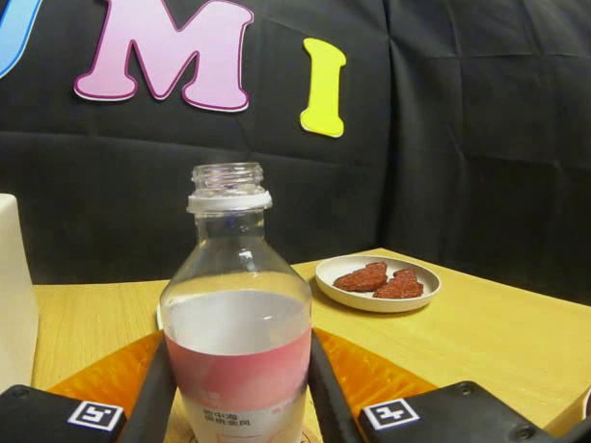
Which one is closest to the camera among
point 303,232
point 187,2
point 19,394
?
point 19,394

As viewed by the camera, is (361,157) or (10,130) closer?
(10,130)

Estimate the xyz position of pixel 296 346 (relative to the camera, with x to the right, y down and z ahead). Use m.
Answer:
(0.002, 0.053, 0.110)

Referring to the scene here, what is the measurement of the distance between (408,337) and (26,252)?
0.56 metres

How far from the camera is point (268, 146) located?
658mm

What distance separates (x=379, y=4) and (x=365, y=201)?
0.90m

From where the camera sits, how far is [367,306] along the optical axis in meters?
0.40

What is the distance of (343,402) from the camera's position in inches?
3.40

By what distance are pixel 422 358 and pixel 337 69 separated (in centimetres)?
81.1

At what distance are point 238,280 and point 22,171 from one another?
0.46m

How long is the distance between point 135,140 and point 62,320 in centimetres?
34.8

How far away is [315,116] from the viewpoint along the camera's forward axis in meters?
0.74

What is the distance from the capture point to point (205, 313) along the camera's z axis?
0.331 ft

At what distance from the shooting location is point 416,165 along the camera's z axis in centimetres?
99.9

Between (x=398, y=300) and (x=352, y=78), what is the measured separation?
0.74 metres

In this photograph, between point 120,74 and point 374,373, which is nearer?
point 374,373

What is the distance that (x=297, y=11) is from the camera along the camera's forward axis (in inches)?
25.31

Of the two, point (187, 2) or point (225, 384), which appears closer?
point (225, 384)

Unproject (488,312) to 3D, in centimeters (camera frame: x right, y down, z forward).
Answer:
(29.0, 15.6, 38.6)

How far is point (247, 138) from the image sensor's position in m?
0.61

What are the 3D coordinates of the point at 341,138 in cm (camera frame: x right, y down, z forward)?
(13.2, -25.8, 83.0)

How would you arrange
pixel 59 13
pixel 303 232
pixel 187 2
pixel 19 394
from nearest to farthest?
1. pixel 19 394
2. pixel 59 13
3. pixel 187 2
4. pixel 303 232

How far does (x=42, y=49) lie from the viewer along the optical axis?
0.30 m
